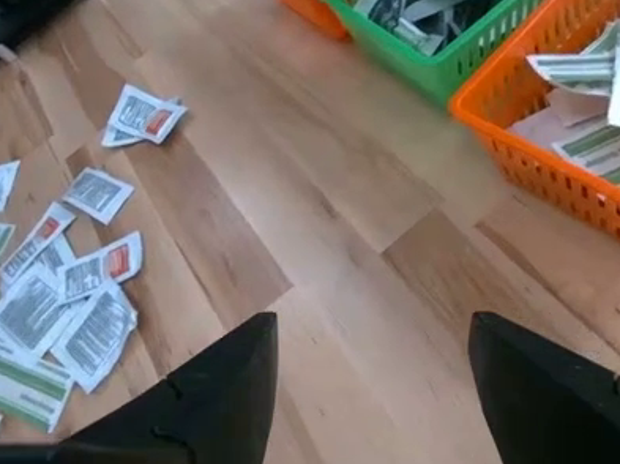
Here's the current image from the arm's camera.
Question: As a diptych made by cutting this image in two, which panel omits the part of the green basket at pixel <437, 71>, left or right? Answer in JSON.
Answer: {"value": "left"}

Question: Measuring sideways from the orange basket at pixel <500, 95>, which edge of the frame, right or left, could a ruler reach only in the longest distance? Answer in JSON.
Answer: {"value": "left"}

